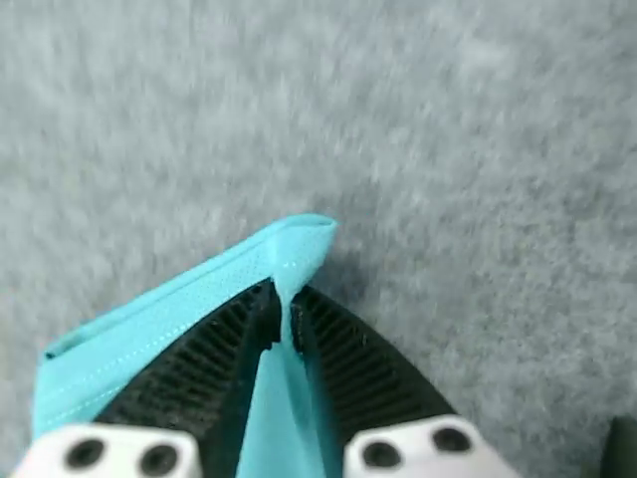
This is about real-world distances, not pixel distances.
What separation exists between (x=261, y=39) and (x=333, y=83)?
0.027 metres

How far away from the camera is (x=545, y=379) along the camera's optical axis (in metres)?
0.141

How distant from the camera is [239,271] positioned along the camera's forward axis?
0.441 feet

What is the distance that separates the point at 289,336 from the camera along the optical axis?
12.7 cm

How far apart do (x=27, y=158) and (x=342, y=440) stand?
134 millimetres

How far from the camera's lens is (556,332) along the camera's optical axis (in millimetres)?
141

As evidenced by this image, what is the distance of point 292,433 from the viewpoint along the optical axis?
129mm

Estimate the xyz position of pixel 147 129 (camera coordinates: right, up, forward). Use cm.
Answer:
(-5.4, 3.3, 14.7)

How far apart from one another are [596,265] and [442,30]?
3.47 inches

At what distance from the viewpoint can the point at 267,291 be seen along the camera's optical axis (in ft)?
0.407

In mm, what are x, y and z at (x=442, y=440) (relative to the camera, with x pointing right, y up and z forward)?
(22, -36, 79)

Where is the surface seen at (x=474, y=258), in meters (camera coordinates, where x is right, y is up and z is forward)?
(0.051, -0.008, 0.143)

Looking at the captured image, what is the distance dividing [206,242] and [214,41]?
0.065 m

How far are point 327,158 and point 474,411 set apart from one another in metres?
0.092

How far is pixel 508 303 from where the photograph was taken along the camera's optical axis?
0.466 ft

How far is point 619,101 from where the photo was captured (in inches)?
5.58

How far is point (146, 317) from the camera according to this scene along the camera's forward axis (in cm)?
13.3

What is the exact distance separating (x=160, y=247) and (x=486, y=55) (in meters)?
0.121
